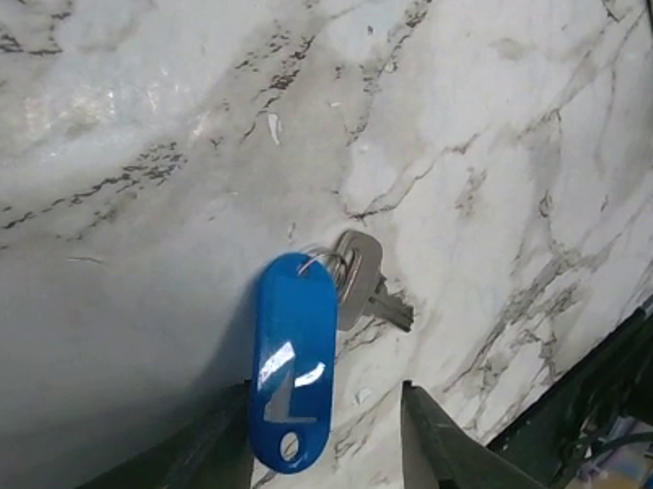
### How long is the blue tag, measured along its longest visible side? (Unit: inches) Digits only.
1.9

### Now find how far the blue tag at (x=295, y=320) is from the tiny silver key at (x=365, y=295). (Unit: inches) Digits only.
1.4

